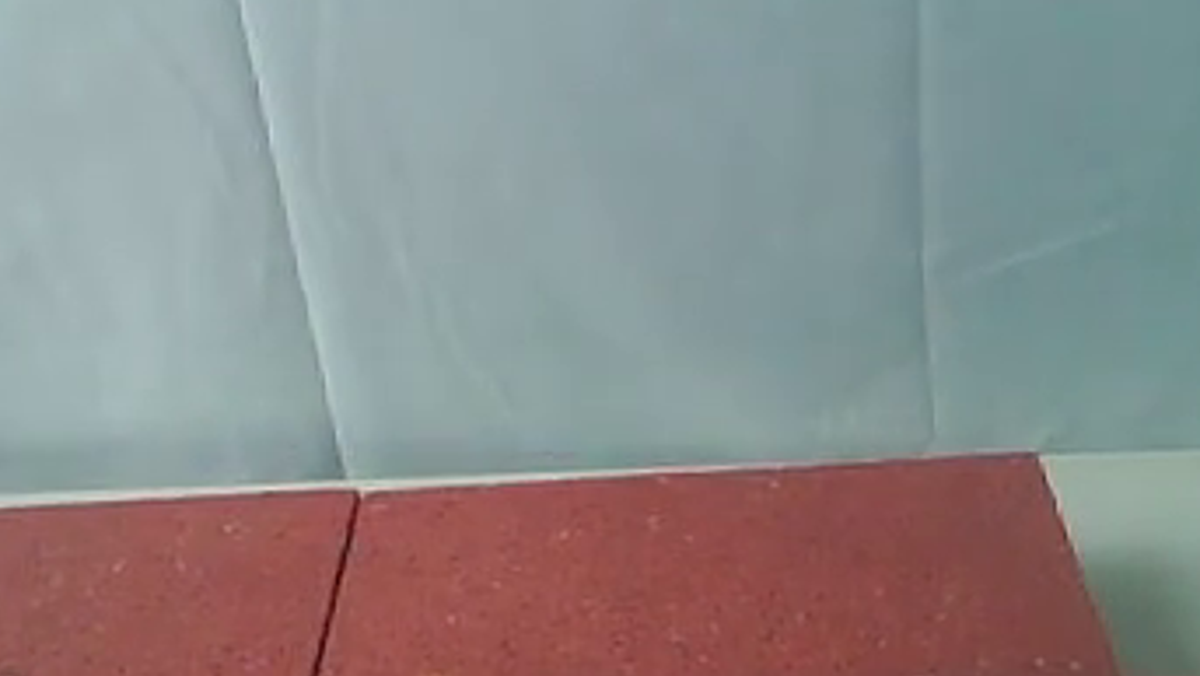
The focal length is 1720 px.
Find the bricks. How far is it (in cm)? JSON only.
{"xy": [694, 593], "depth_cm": 55.6}
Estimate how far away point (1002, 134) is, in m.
0.62
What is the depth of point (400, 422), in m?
0.73
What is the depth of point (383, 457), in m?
0.74
